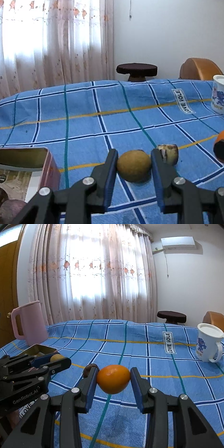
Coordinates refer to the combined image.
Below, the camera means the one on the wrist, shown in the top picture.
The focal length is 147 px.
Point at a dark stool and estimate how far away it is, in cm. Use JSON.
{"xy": [137, 70], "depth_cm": 195.3}
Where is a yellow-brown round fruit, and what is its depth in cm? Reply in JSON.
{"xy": [134, 165], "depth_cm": 10.1}
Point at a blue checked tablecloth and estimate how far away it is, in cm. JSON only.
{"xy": [95, 125], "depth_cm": 30.9}
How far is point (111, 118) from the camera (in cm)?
33.6
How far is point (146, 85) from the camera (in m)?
0.397
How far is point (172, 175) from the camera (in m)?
0.084
